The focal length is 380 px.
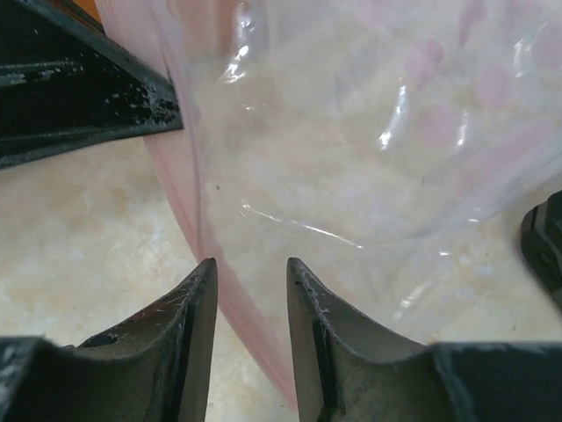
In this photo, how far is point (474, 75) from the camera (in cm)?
32.4

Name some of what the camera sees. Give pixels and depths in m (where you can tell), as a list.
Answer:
- pink zipper [190, 176]
- bag [381, 132]: 0.305 m

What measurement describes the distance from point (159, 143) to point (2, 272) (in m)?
0.222

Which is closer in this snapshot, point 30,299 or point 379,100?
point 30,299

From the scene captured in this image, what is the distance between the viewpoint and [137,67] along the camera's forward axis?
113 millimetres

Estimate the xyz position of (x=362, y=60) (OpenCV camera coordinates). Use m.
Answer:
(0.071, -0.132, 0.337)

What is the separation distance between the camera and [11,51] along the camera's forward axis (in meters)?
0.098

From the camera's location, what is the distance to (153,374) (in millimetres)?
61

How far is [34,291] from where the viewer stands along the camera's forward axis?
265mm

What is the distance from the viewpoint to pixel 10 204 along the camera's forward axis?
295 millimetres

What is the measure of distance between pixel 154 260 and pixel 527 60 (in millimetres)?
345

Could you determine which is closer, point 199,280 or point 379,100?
point 199,280

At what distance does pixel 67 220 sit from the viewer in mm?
287

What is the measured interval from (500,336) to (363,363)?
0.768 ft

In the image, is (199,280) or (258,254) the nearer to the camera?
(199,280)

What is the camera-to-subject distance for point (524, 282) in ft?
0.829

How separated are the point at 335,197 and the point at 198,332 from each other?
195 millimetres

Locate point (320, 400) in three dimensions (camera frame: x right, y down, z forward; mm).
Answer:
(9, 41, 82)
